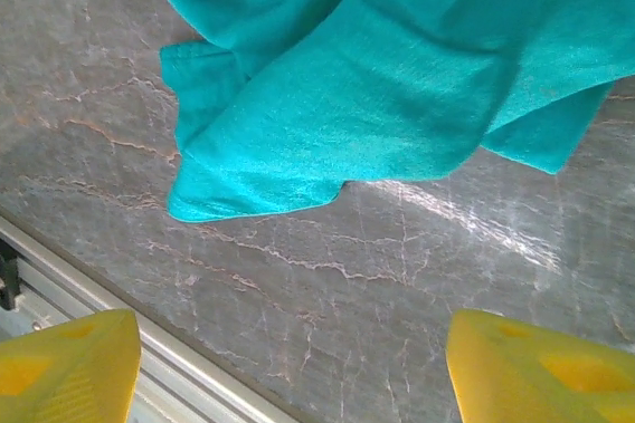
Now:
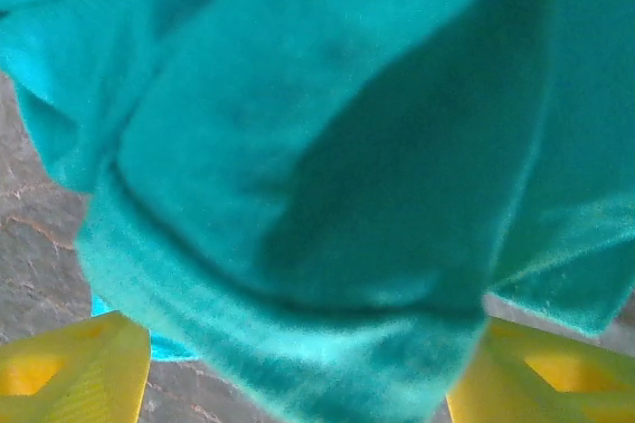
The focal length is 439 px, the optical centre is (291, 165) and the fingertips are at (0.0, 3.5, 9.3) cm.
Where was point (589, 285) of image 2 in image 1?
[555, 135]
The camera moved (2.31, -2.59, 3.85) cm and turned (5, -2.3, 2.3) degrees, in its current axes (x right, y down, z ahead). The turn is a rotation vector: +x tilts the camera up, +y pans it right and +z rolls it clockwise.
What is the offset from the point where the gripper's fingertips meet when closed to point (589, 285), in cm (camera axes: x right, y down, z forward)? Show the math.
Match in image 1: (555, 135)
Lens distortion: small
Corrected for the turn = (555, 135) rotated by (-5, 2.3, -2.3) degrees = (578, 162)
Shift in y = 162 - 285 = -123 px
Pixels from centre = 162 - 165 = -3 px
Depth = (focal length * move down - pixels from centre * move ahead) / shift = (439 * (-2.59) - (-3) * 3.85) / (-123) = (-1137.01 - (-11.55)) / (-123) = -1125.46 / (-123) = 9.2 cm
Right of the camera = (x - centre x) * depth / focal length = (589 - 291) * 9.2 / 439 = 6.2 cm
Down from the camera = (y - centre y) * depth / focal length = (285 - 165) * 9.2 / 439 = 2.5 cm
Offset = (right, down, depth) - fingertips = (6.2, 2.5, 9.2) - (0.0, 3.5, 9.3) = (6.2, -1.0, -0.1) cm
If I closed now, would that point be between the fingertips? no
